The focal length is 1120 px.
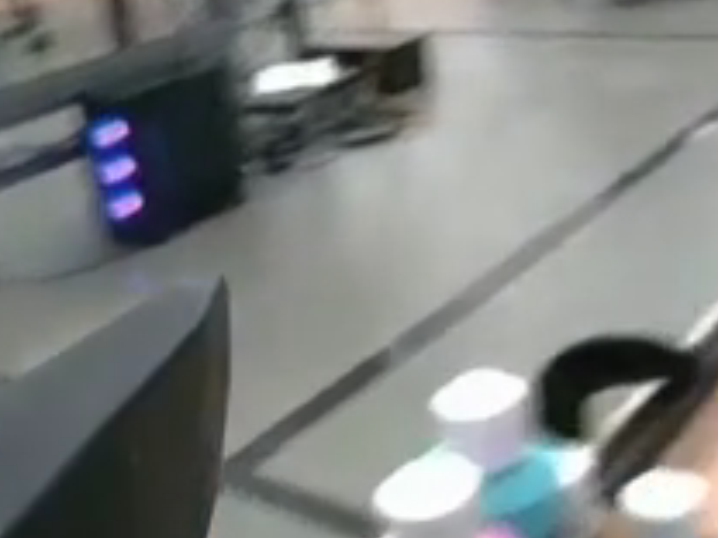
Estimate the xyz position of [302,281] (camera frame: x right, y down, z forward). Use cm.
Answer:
(-14.9, 2.6, 301.3)

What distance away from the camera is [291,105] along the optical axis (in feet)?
12.88

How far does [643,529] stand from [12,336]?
276.6 centimetres

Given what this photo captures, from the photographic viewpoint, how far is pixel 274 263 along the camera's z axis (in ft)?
10.32

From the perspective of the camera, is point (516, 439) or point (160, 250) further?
point (160, 250)

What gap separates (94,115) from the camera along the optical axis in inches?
130.79

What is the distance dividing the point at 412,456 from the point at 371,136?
2104mm

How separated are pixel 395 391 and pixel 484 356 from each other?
221 mm

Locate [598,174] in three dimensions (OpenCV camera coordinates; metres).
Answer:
(0.725, -0.289, 3.345)

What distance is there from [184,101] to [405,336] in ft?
4.04

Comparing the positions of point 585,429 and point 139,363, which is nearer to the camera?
point 139,363

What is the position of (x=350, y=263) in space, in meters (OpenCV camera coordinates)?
(-0.021, -0.020, 3.057)

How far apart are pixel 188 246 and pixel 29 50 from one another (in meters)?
0.93

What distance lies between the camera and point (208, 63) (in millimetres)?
3476

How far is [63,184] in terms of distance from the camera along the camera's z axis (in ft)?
13.38

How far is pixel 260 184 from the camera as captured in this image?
3798 mm

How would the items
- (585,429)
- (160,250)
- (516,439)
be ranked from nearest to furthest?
1. (516,439)
2. (585,429)
3. (160,250)

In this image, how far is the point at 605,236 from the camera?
2.94 metres

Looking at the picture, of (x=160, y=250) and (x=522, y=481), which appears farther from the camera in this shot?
(x=160, y=250)

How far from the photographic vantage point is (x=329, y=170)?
379.6cm

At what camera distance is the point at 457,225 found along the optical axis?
3.19 meters

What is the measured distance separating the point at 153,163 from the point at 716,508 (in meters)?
2.96

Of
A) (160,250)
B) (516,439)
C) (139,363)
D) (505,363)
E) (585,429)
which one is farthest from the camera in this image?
(160,250)
